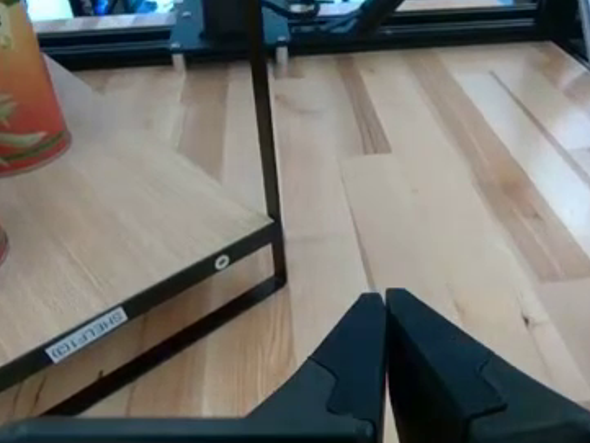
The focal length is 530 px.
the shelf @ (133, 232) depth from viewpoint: 270mm
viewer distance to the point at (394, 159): 399mm
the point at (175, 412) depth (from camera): 241mm
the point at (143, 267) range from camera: 250mm
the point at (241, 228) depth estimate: 269mm
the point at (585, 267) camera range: 296mm
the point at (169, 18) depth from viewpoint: 651mm
